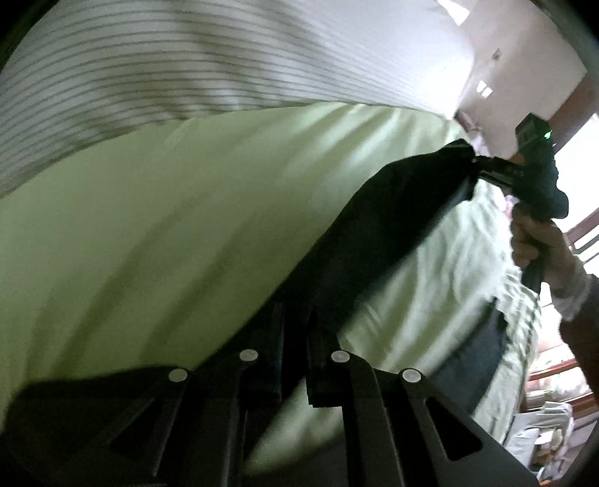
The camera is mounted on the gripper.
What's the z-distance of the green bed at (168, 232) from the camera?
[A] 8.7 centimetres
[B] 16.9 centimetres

B

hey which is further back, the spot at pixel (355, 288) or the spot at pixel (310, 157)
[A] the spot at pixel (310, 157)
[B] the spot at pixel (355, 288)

A

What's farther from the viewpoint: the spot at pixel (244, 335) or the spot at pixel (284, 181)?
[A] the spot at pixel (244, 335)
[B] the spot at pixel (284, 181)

B

